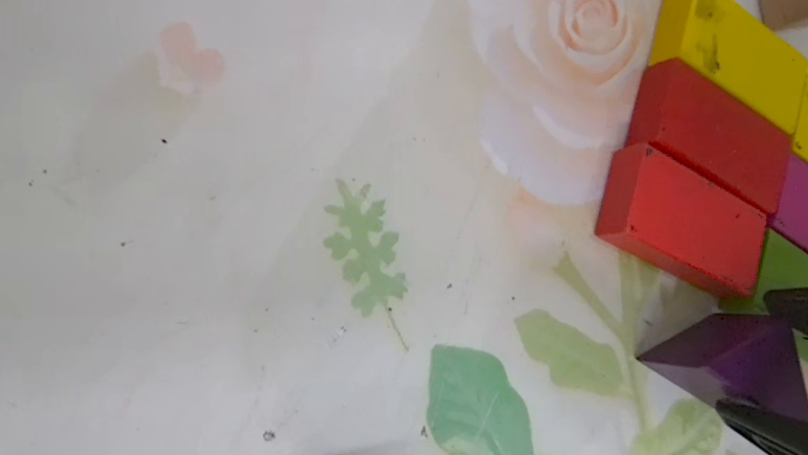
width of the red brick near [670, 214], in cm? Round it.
3
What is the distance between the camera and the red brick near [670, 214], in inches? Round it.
9
